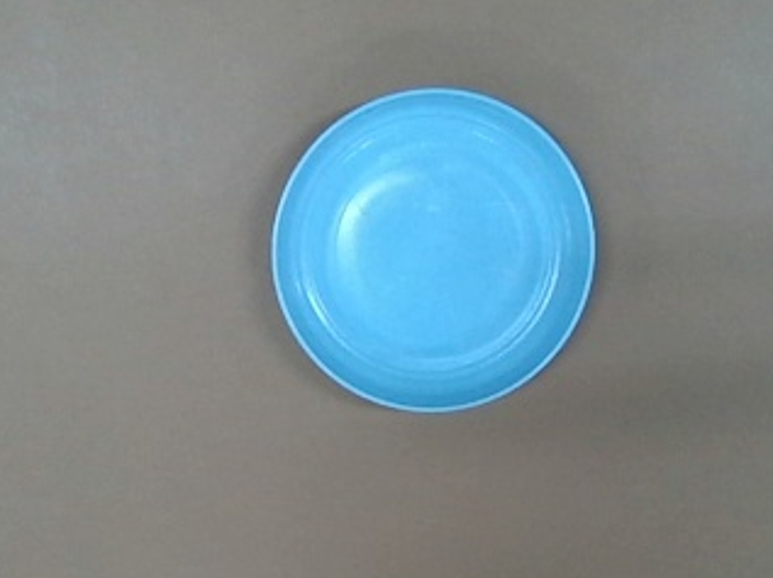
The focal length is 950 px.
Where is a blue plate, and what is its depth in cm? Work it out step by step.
Position in the image: (437, 232)
Endpoints: (434, 89), (434, 410)
Apparent span = 410 - 89 = 321 px
Actual span ~ 20.0 cm
Distance from the camera = focal length * actual span / apparent span = 950 * 20.0 / 321 = 59.2 cm
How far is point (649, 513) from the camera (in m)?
0.64
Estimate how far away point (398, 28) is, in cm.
58.6
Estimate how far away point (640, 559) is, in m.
0.65
